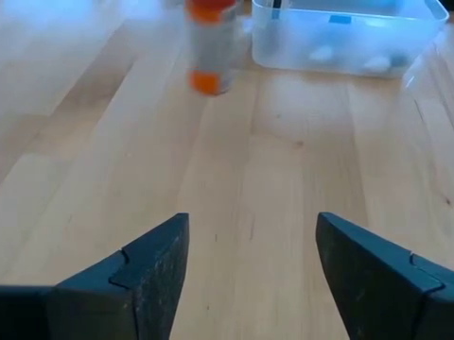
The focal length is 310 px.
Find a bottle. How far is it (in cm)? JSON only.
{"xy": [212, 13], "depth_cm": 26.3}
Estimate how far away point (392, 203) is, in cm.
23.9
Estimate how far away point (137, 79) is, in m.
0.33
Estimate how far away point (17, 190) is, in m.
0.24
